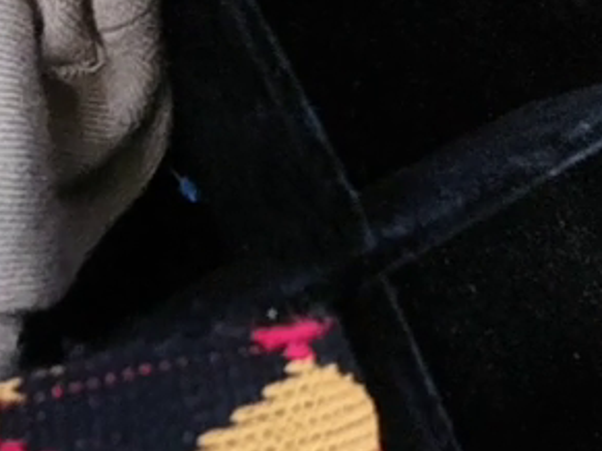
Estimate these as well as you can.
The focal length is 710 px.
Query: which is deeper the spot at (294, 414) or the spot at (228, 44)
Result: The spot at (228, 44) lies farther out.
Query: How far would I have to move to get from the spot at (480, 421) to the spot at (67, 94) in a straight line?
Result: Straight line: 0.109m.
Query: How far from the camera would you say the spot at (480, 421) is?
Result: Maybe 0.151m.
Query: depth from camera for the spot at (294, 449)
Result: 0.064m from the camera.
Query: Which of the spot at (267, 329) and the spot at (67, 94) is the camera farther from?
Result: The spot at (67, 94) is further away.
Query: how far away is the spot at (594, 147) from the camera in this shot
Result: Its depth is about 0.101m.
